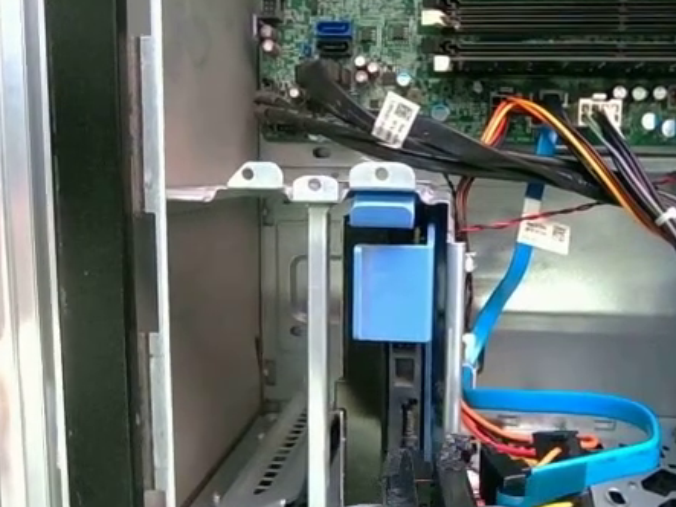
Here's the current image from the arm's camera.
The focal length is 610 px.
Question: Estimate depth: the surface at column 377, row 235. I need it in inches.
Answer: 6.5 inches

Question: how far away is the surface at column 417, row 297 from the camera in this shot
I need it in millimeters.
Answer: 162 millimeters

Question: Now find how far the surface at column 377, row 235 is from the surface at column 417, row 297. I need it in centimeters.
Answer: 2.0 centimeters

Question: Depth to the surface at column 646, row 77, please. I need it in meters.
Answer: 0.266 meters

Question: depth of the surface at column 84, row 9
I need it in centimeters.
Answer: 14.9 centimeters

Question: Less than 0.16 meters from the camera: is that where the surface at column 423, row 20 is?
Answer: no

